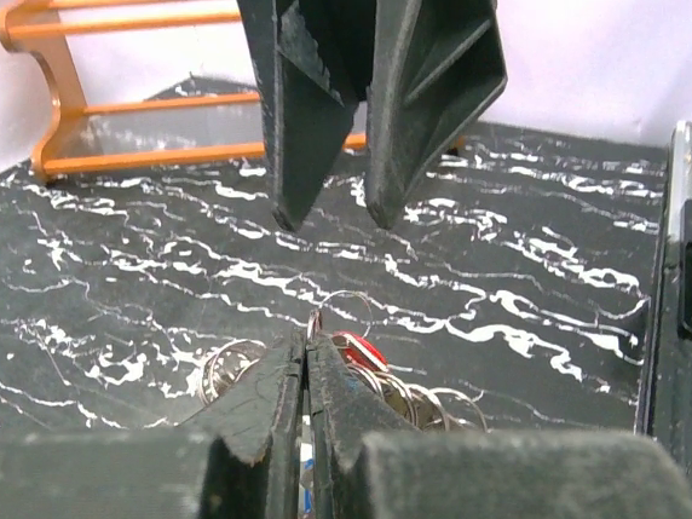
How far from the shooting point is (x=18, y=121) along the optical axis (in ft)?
2.110

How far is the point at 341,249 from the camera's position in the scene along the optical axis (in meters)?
0.477

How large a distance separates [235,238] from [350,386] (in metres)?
0.413

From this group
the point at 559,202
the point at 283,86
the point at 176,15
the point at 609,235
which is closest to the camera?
the point at 283,86

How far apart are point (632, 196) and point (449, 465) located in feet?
1.935

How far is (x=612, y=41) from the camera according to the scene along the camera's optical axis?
64.6cm

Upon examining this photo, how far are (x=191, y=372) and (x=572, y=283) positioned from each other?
1.013ft

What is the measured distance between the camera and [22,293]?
1.422 feet

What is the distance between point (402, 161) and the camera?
155mm

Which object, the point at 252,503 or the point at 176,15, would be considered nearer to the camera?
the point at 252,503

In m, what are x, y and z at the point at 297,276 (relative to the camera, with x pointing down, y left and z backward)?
(0.015, 0.043, -0.448)

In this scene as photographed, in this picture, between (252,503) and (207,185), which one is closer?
(252,503)

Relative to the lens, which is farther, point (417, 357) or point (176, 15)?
point (176, 15)

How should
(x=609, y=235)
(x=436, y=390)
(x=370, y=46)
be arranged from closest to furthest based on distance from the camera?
(x=370, y=46) < (x=436, y=390) < (x=609, y=235)

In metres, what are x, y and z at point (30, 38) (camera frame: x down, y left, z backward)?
(-0.235, 0.334, -0.537)

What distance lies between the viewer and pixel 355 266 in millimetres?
457

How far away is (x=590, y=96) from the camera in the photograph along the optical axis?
0.688 metres

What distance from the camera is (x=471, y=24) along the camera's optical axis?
175mm

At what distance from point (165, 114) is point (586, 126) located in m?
0.566

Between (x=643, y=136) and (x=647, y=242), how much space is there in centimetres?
27.6

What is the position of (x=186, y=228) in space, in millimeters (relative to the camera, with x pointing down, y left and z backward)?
(-31, 158, -511)

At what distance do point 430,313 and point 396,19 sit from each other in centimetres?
29.0

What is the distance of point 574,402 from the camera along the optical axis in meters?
0.343
